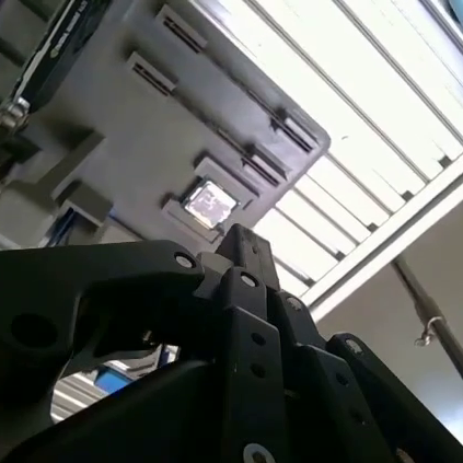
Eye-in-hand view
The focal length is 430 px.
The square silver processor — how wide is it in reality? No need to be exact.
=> about 0.04 m
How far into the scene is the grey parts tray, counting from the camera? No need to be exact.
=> about 0.33 m
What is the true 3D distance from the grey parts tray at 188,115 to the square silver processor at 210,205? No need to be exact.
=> about 0.07 m
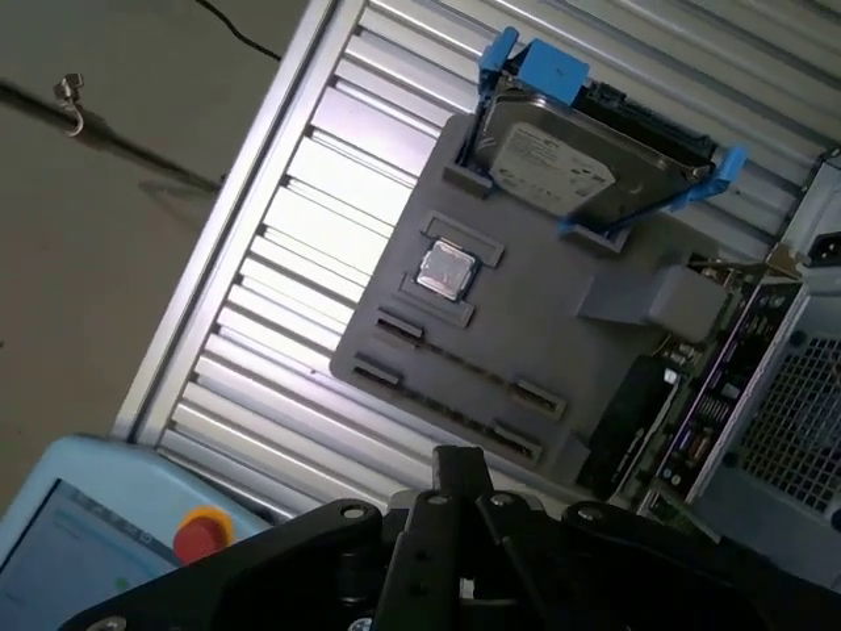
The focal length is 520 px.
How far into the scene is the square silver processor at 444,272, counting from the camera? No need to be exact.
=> about 0.36 m
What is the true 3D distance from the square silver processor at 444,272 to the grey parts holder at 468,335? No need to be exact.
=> about 0.05 m
